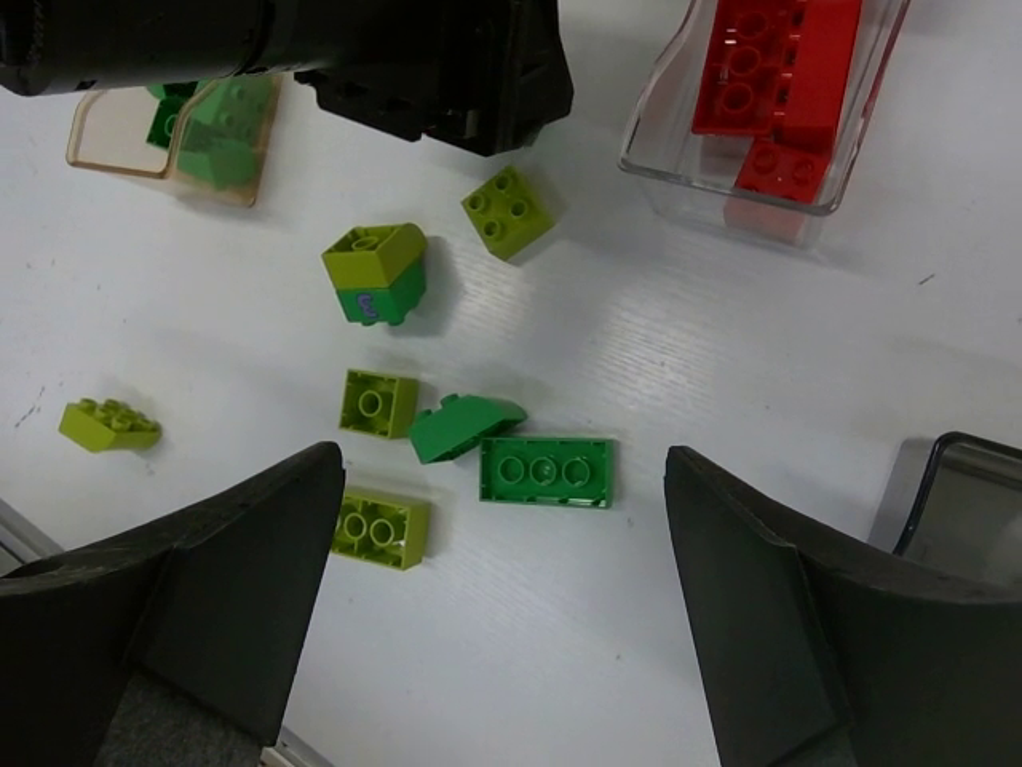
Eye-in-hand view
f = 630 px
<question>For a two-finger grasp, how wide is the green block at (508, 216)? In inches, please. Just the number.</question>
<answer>1.2</answer>
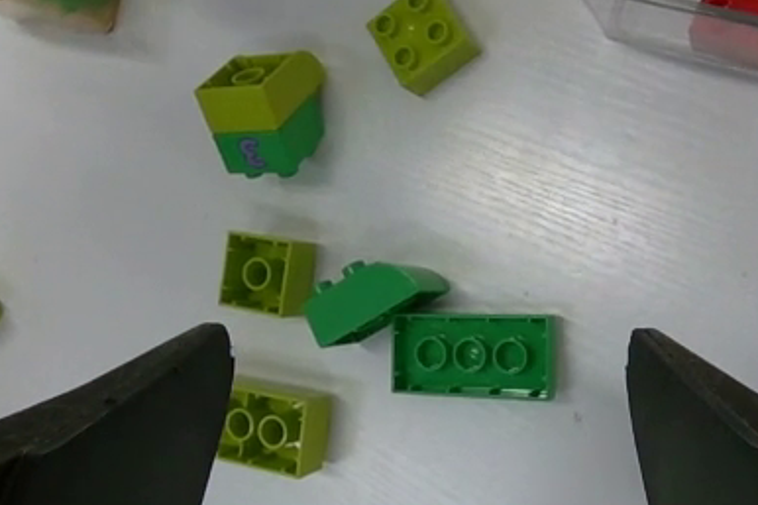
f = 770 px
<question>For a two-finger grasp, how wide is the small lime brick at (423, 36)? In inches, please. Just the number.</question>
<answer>1.2</answer>
